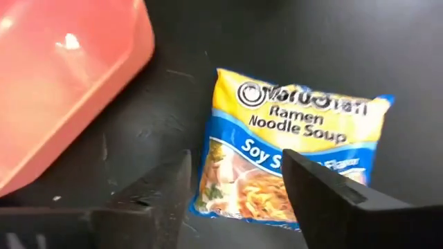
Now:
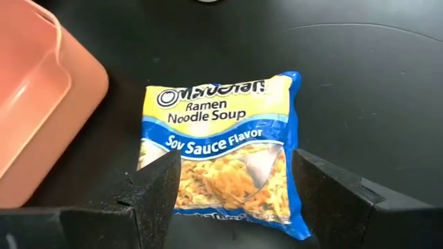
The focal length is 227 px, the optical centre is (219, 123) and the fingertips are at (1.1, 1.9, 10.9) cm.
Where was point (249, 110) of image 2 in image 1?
[351, 136]
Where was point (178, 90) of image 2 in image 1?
[260, 85]
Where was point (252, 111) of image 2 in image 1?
[354, 137]
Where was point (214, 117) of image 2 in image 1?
[307, 132]
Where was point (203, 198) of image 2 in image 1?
[282, 214]
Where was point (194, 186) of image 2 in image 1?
[276, 202]
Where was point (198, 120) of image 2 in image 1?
[286, 130]
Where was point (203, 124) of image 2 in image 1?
[293, 137]
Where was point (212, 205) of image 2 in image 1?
[288, 220]
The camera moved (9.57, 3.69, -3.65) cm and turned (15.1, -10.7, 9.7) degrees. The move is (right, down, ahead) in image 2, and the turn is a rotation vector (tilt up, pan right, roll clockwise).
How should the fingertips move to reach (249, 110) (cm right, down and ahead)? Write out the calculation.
In image 1: (351, 136)
Lens distortion: small
Without the rotation = (351, 136) rotated by (-15.1, 10.7, -9.7) degrees = (429, 173)
Parallax in x = 429 − 249 = 180 px
Pixels from centre = 429 − 219 = 210 px
Depth = (focal length × move right − pixels from centre × move ahead) / parallax = (227 × 9.57 − 210 × (-3.65)) / 180 = (2172.39 − (-766.5)) / 180 = 2938.89 / 180 = 16.3 cm
Right of the camera = (x − centre x) × depth / focal length = (249 − 219) × 16.3 / 227 = 2.2 cm
Down from the camera = (y − centre y) × depth / focal length = (110 − 123) × 16.3 / 227 = -0.9 cm
From the fingertips = (right, down, depth) − fingertips = (2.2, -0.9, 16.3) − (1.1, 1.9, 10.9) = (1.1, -2.8, 5.4) cm
If I closed now, would that point be between the fingertips? no
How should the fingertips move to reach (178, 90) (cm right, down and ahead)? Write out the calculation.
In image 1: (260, 85)
Lens distortion: small
Without the rotation = (260, 85) rotated by (-15.1, 10.7, -9.7) degrees = (303, 134)
Parallax in x = 303 − 178 = 125 px
Pixels from centre = 303 − 219 = 84 px
Depth = (focal length × move right − pixels from centre × move ahead) / parallax = (227 × 9.57 − 84 × (-3.65)) / 125 = (2172.39 − (-306.6)) / 125 = 2478.99 / 125 = 19.8 cm
Right of the camera = (x − centre x) × depth / focal length = (178 − 219) × 19.8 / 227 = -3.6 cm
Down from the camera = (y − centre y) × depth / focal length = (90 − 123) × 19.8 / 227 = -2.9 cm
From the fingertips = (right, down, depth) − fingertips = (-3.6, -2.9, 19.8) − (1.1, 1.9, 10.9) = (-4.7, -4.8, 8.9) cm
If I closed now, would that point be between the fingertips? no
